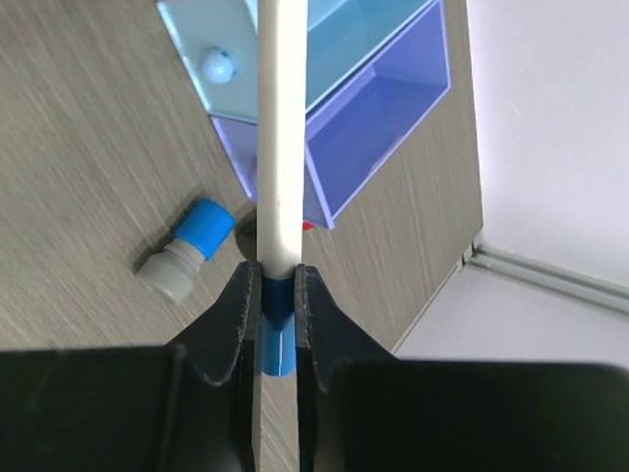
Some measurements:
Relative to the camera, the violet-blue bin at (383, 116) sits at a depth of 0.391 m.
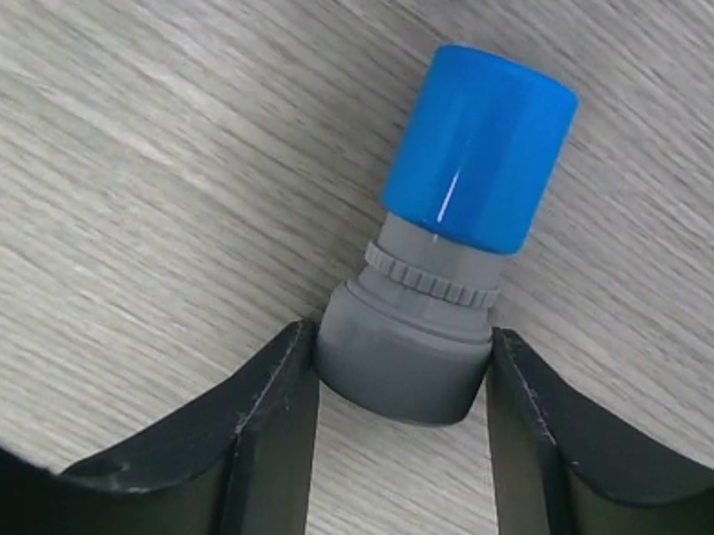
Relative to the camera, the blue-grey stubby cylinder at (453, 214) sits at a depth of 0.118 m.
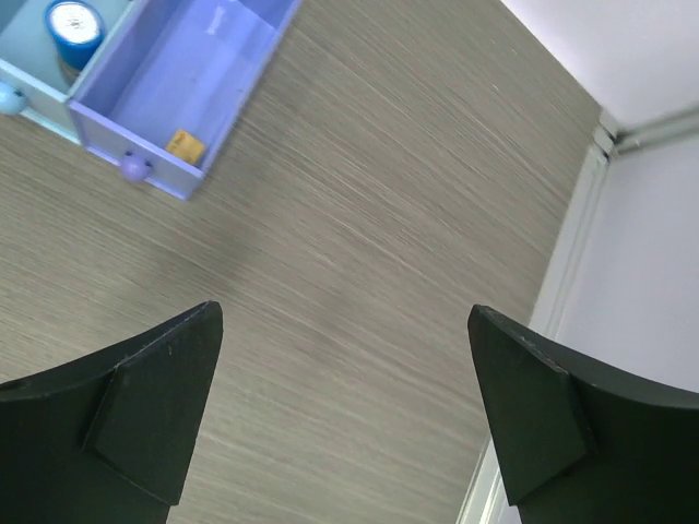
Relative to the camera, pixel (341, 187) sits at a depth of 0.369 m.
